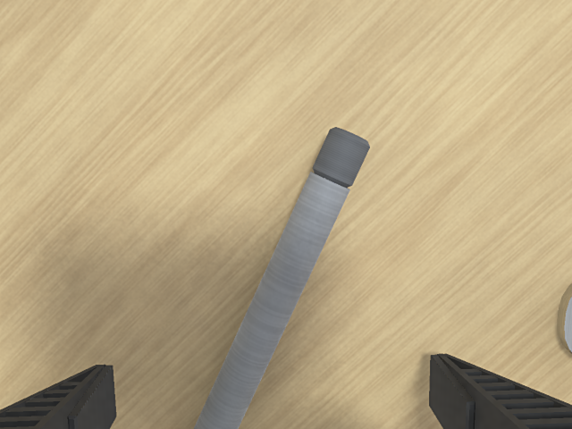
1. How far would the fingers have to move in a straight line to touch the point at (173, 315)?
approx. 1.2 inches
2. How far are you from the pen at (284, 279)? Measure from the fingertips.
approx. 1.2 inches
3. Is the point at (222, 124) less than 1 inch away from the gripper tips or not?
no
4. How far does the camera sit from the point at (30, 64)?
approx. 4.5 inches
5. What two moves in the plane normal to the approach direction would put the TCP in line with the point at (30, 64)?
left 2.3 inches, up 3.1 inches
